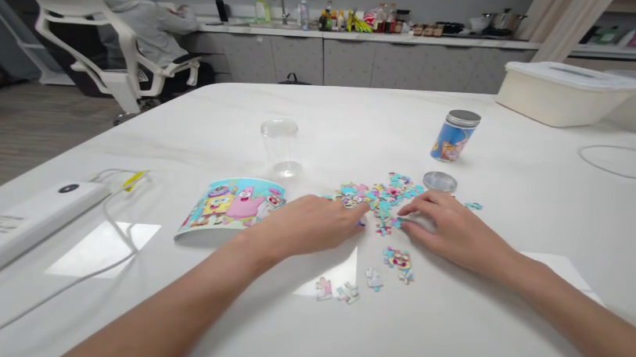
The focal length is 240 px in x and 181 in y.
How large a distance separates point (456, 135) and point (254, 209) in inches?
14.25

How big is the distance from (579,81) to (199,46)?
246.9 cm

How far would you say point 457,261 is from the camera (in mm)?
261

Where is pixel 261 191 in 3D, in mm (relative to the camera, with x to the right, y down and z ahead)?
(-76, 21, 356)

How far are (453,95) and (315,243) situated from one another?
0.795m

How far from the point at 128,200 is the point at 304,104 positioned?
435 mm

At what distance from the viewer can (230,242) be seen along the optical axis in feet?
0.798

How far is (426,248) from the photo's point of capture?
0.292m

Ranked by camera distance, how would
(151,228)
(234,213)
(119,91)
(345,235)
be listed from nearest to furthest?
(345,235), (234,213), (151,228), (119,91)

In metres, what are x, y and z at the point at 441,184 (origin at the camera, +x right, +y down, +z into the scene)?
(0.208, 0.012, 0.393)

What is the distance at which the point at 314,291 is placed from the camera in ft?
0.928

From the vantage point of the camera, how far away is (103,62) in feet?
5.427

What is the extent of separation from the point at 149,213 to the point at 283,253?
248 mm

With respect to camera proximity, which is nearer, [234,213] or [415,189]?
[234,213]

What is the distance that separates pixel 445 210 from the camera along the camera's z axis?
10.87 inches

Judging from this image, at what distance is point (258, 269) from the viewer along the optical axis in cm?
23.7

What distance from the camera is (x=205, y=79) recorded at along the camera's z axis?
2.055 meters

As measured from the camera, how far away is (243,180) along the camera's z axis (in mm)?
375

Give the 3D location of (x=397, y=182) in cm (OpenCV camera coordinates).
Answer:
(13.5, 0.9, 40.3)

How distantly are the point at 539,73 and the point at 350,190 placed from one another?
642 mm

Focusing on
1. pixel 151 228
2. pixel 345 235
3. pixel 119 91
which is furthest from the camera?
pixel 119 91

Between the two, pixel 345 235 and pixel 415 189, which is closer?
pixel 345 235
